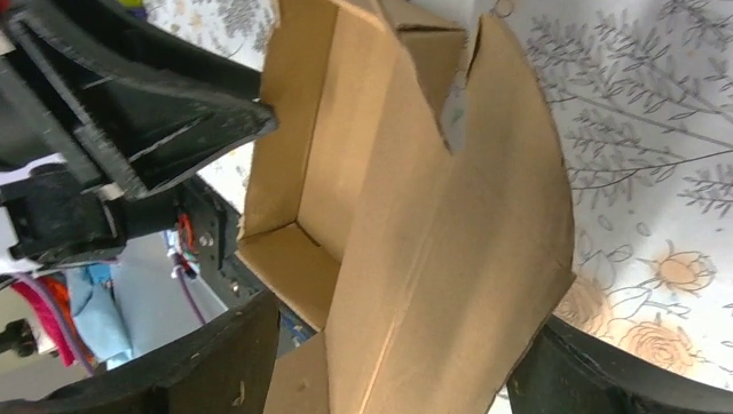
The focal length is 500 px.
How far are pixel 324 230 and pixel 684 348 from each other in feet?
0.716

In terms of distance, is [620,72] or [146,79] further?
[146,79]

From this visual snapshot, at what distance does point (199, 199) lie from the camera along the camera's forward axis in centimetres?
49.7

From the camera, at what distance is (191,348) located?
9.6cm

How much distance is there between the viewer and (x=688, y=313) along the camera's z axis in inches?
7.40

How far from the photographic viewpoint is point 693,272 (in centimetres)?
18.4

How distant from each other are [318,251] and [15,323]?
1368 mm

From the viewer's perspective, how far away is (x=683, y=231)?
184 millimetres

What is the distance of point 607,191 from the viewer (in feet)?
0.665

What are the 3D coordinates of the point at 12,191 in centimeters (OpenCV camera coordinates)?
(-29.9, -1.3, 43.0)

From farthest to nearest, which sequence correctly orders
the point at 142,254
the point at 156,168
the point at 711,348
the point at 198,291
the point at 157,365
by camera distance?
the point at 142,254, the point at 198,291, the point at 156,168, the point at 711,348, the point at 157,365

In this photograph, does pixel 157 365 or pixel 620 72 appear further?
pixel 620 72

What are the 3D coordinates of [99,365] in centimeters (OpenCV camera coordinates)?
(-52.7, 31.3, 97.7)

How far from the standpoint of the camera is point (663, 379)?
75 mm

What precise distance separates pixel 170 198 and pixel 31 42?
0.324 metres

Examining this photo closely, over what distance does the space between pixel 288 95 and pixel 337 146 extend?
4.2 centimetres

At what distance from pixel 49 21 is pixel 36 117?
4.6 centimetres

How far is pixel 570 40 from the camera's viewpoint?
0.201 metres

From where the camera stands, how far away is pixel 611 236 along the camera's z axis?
205 millimetres

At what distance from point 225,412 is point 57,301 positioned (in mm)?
1009

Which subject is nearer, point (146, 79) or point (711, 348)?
point (711, 348)

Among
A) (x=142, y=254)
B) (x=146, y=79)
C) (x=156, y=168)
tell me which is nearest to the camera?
(x=146, y=79)

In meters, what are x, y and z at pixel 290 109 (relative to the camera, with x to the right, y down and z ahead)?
(-0.045, -0.058, 0.301)
